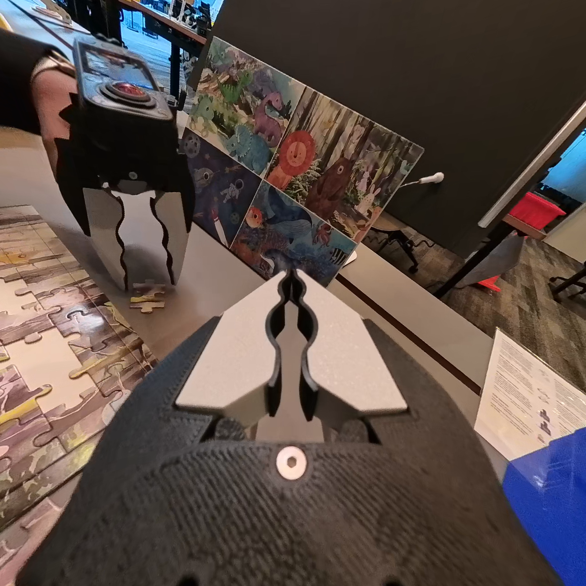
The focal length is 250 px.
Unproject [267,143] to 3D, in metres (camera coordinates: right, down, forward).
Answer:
(-0.032, -0.188, 0.310)

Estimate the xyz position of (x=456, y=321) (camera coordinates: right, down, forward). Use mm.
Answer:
(303, 54, 457)

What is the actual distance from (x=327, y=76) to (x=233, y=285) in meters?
0.280

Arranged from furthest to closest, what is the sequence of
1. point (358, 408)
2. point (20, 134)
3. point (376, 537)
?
point (20, 134) > point (358, 408) > point (376, 537)

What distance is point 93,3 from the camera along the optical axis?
2.740 m

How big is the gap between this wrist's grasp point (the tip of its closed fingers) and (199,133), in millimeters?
315

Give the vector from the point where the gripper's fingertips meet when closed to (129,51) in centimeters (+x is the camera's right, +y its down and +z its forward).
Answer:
(-11.5, -15.5, 2.0)

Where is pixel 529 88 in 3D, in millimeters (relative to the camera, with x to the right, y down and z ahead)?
(225, -194, 234)

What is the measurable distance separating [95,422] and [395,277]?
0.487 meters

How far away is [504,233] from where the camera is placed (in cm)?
142.6

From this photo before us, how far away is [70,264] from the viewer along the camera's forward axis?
0.258 m

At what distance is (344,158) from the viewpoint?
0.274 meters

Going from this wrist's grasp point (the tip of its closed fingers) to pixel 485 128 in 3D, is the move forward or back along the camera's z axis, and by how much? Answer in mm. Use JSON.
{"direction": "forward", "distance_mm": 97}

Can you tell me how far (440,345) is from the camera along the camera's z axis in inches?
15.36

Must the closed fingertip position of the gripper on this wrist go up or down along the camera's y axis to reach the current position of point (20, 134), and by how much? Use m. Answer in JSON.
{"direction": "up", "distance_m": 0.232}

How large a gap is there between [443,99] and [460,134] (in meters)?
0.041

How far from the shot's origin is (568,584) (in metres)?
0.140

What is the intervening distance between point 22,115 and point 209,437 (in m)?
0.322

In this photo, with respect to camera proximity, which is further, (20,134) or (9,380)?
(20,134)

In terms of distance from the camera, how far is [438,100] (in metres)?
0.260

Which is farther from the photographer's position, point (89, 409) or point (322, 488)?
point (89, 409)

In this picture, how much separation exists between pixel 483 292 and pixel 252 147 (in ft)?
9.241

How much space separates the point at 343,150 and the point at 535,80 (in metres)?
0.182

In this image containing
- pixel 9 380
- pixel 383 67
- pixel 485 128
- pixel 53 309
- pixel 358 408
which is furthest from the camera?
pixel 383 67

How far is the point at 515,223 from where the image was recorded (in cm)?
115.9

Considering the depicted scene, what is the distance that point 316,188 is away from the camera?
295 mm

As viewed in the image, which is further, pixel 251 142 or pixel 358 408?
pixel 251 142
